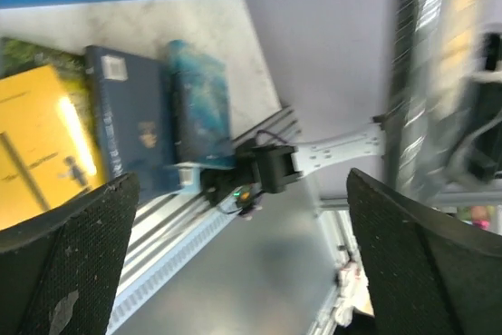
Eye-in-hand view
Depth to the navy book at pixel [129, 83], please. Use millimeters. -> 518 mm.
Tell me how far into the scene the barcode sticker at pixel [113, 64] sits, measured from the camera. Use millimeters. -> 494 mm.
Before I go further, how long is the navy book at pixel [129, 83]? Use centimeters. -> 21.6 cm.
